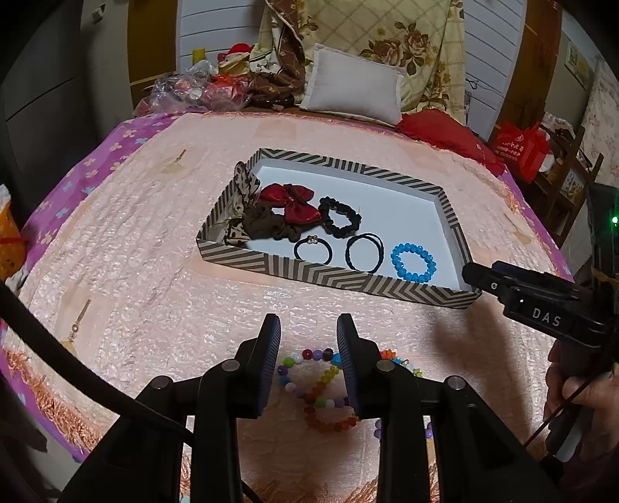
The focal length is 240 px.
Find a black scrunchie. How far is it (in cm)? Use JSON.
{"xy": [327, 203], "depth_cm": 31.3}
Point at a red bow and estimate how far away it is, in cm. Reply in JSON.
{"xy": [293, 198], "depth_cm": 31.1}
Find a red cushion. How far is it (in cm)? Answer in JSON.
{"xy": [430, 126], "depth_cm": 65.1}
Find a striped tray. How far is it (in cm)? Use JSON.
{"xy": [263, 266], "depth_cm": 24.0}
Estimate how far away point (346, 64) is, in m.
0.740
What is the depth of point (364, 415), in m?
0.063
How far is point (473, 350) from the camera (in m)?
0.215
